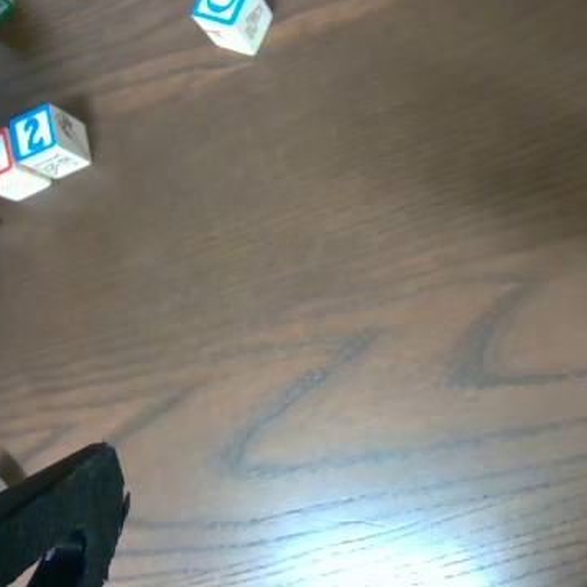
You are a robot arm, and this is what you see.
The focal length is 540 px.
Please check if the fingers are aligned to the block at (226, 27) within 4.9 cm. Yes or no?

no

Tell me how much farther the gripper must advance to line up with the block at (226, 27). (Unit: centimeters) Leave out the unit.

26.3

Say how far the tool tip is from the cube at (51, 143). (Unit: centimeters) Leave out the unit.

30.8

